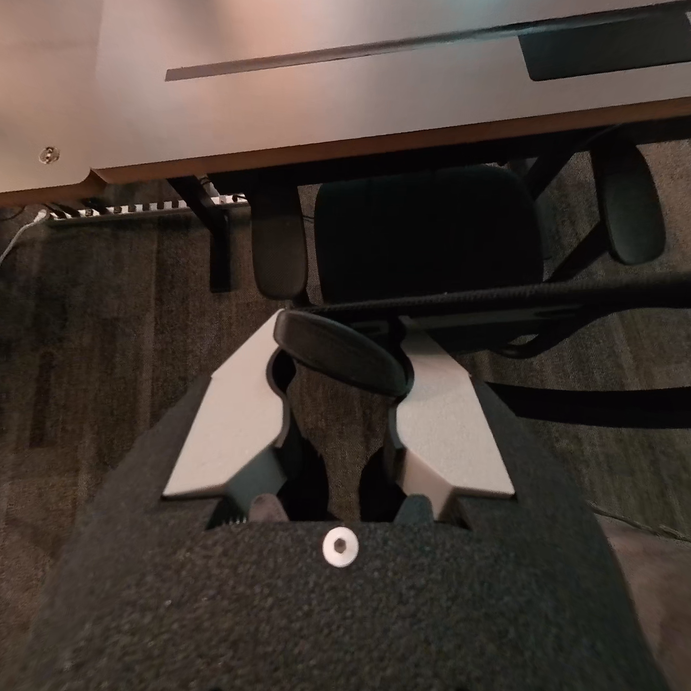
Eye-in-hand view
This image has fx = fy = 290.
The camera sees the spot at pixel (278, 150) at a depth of 0.44 metres.
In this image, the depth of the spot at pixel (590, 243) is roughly 0.54 metres.
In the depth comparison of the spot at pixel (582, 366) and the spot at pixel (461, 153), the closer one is the spot at pixel (461, 153).
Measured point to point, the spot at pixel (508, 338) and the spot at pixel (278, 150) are 0.47 metres apart.
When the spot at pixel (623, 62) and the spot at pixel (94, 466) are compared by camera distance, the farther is the spot at pixel (94, 466).
